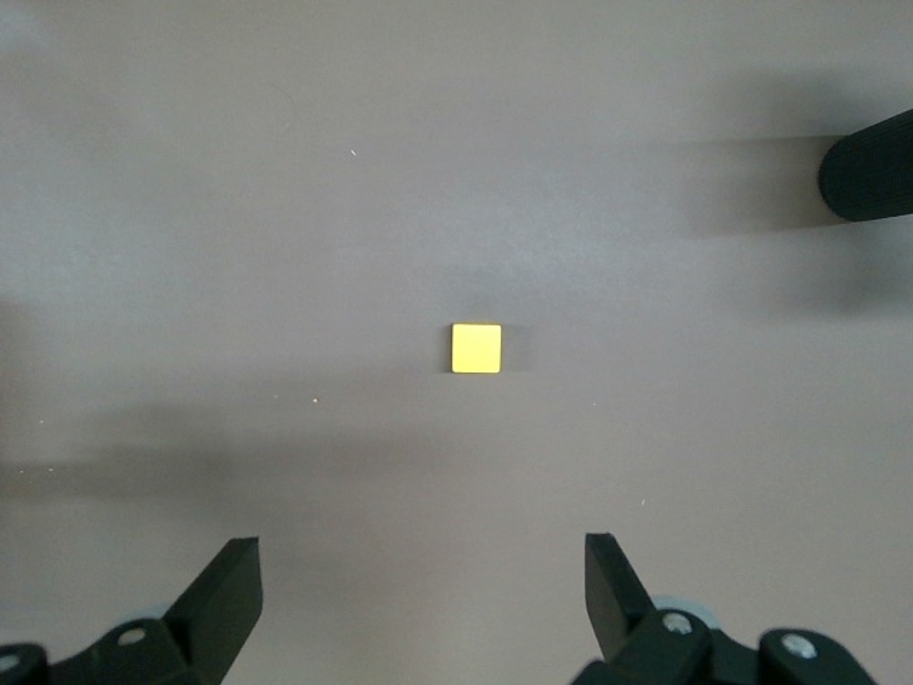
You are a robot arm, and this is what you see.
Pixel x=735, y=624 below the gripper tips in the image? yes
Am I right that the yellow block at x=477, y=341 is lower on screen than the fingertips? no
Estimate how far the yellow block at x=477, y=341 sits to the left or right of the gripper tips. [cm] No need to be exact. 3 cm to the right
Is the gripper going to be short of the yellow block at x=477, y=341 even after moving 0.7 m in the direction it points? no
